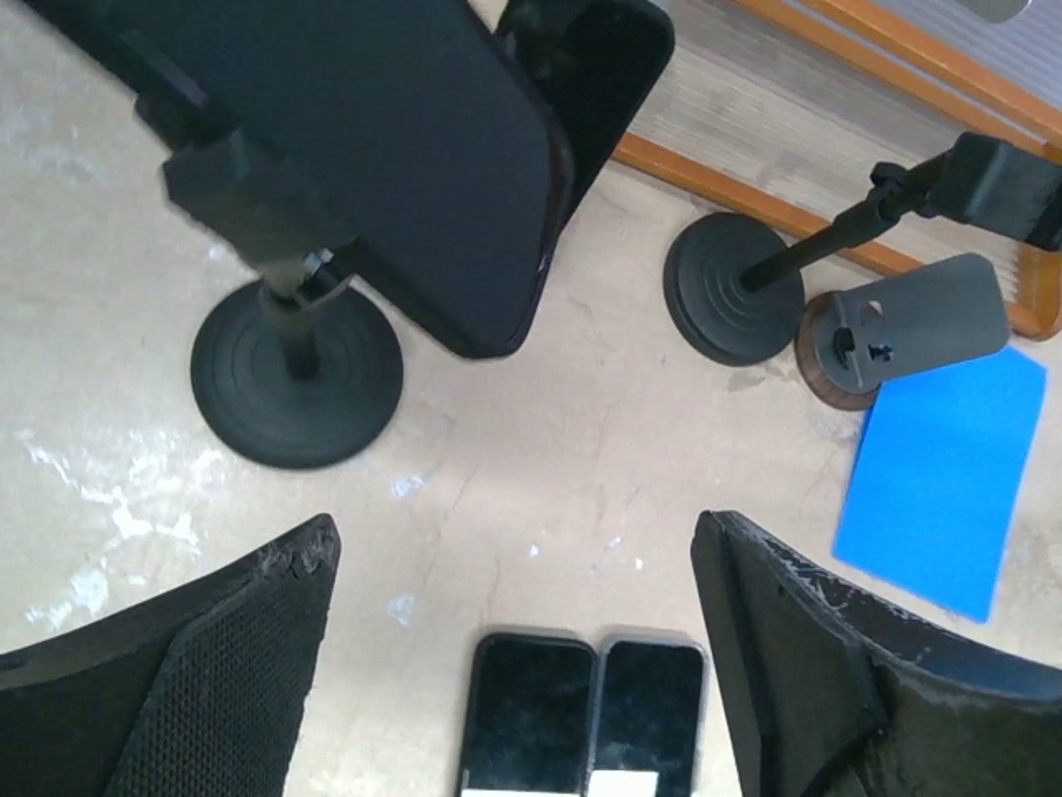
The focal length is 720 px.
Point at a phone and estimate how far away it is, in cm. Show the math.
Location: (525, 739)
Edges: (467, 713), (589, 725)
Apparent size = √((589 − 467)² + (725 − 713)²) = 123 px
Physical size ≈ 7.4 cm
Depth = focal length × physical size ÷ apparent size = 720 × 7.4 ÷ 123 = 43.3 cm
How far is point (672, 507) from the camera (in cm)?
47.5
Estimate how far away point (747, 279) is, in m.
0.492
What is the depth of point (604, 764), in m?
0.422
